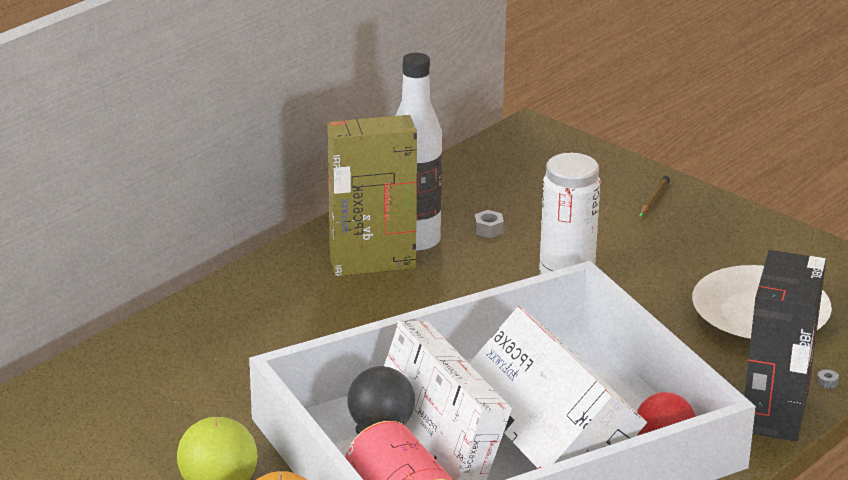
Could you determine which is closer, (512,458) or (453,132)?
(512,458)

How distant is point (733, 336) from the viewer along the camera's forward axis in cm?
221.0

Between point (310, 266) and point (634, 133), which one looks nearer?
point (310, 266)

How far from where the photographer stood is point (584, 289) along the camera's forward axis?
2.20 m

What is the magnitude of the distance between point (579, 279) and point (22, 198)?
23.35 inches

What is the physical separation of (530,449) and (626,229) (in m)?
0.52

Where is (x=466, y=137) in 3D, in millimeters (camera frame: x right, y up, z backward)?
(56, 134, -2671)

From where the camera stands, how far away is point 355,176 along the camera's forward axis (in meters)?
2.24

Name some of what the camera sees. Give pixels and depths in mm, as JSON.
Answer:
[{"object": "nut", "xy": [489, 224], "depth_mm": 2374}, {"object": "jar", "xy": [569, 212], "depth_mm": 2214}]

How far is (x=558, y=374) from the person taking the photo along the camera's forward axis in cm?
196.8

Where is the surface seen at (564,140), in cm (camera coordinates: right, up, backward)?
(17.8, 12.6, -258.7)

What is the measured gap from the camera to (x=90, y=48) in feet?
6.93

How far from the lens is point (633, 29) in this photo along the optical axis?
4.40 metres

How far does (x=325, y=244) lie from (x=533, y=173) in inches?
11.90

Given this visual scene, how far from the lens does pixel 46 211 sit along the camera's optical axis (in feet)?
7.05

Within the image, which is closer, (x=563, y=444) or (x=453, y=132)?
(x=563, y=444)

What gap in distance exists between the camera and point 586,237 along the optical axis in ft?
7.33

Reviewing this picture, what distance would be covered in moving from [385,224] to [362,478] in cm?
44.2
